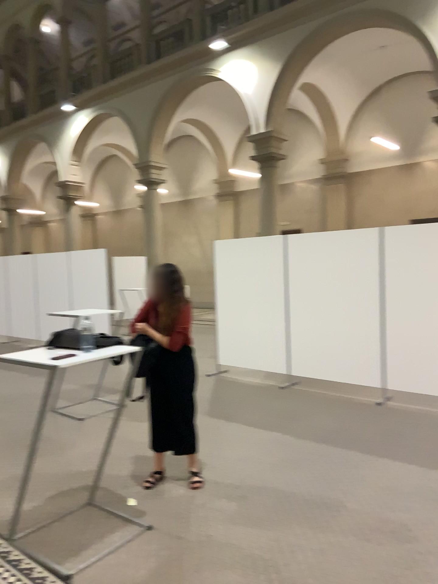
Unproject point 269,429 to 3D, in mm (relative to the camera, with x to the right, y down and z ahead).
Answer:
(474, 1327, 4512)

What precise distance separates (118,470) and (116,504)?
561 millimetres

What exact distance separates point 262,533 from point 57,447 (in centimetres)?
215

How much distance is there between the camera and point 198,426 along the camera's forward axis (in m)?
4.62

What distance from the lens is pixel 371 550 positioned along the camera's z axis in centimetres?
263

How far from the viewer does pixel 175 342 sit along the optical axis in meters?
3.31

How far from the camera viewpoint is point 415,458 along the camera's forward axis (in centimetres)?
380

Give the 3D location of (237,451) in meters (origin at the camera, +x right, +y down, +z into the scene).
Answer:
(0.16, 1.37, 4.01)

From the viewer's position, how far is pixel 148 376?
3.37 m

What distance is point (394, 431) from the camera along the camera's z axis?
4.38 m

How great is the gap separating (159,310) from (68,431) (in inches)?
77.3

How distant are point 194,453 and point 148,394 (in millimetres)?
555

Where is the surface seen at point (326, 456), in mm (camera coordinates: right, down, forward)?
(860, 1356, 3871)

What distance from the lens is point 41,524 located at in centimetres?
296

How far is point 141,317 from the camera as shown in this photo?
137 inches

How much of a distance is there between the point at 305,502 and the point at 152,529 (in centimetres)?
99

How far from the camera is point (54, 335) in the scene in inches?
119
